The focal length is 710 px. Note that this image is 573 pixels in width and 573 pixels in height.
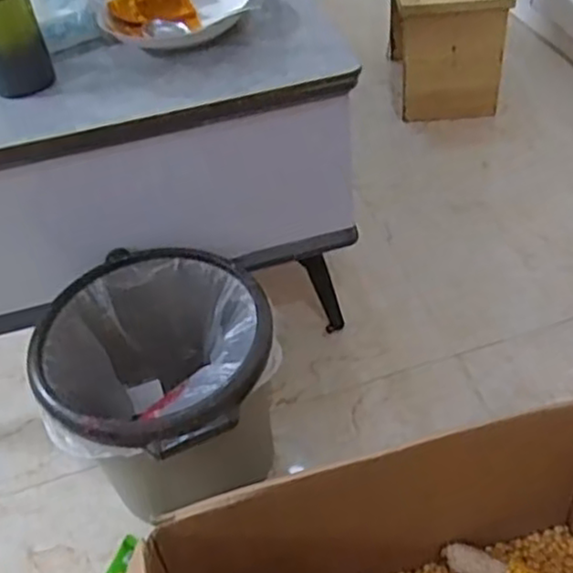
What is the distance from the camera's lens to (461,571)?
2.653 ft

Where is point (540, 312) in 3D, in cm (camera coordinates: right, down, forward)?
(42.0, 4.3, 116.1)

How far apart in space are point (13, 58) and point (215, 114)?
0.231 metres

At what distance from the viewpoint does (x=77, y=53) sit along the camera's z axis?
0.895m

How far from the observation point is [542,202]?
4.358 feet

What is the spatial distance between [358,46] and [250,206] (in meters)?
0.898

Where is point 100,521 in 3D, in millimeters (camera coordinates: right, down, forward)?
(-248, 313, 976)

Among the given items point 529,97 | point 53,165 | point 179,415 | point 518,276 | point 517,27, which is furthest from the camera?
point 517,27

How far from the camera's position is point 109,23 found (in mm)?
890

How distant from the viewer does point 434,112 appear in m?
1.516

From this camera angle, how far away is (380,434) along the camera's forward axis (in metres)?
1.011

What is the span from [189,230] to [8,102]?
388 millimetres

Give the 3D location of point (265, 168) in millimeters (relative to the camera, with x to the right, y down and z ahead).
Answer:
(-34, -188, 1121)

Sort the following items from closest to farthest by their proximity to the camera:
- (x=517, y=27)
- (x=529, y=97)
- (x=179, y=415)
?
(x=179, y=415) < (x=529, y=97) < (x=517, y=27)

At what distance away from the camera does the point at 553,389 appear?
3.386ft

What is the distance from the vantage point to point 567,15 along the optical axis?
1.557 metres

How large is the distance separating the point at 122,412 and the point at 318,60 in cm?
49.3

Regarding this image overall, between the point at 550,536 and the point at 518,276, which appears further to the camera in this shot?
the point at 518,276

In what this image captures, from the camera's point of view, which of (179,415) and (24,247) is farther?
(24,247)

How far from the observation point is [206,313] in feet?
2.999

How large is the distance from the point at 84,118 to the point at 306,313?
515mm

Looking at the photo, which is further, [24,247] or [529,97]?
[529,97]

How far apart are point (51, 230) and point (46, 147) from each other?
314mm
